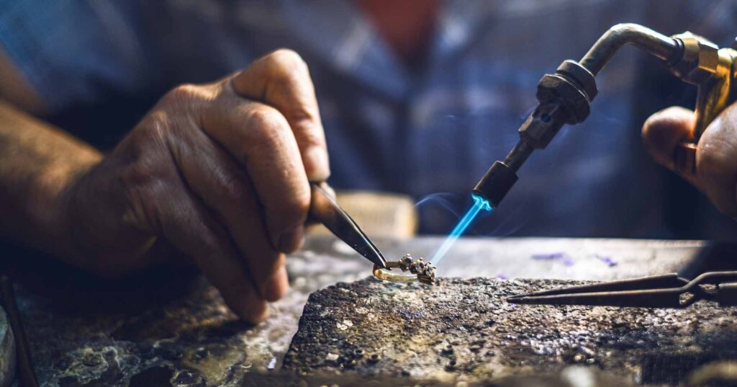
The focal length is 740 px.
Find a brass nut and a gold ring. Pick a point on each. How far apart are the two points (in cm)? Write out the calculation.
Brass nut: pixel (696, 58), depth ≈ 25.9 cm
Gold ring: pixel (391, 274), depth ≈ 27.4 cm
Gap across the image ≈ 13.1 cm
Depth gap = 27.4 - 25.9 = 1.5 cm
Straight-line distance = sqrt(gap across the image^2 + depth gap^2) = sqrt(13.1^2 + 1.5^2) = 13.2 cm
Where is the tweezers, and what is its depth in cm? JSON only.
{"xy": [342, 225], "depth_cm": 28.6}
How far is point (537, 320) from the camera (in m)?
0.253
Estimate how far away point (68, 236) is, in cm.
33.3
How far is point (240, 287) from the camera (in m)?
0.300
